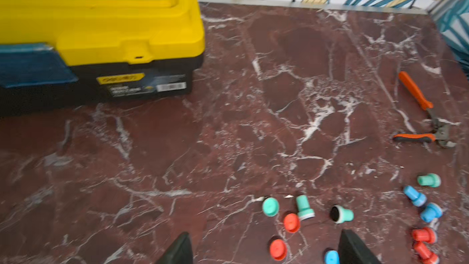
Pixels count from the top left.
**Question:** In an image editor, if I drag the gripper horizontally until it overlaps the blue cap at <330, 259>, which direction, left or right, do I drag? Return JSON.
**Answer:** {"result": "right"}

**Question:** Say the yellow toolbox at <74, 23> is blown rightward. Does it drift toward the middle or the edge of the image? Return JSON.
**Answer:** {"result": "the middle"}

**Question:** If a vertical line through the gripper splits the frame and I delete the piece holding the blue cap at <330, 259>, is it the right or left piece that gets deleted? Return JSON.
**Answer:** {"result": "right"}

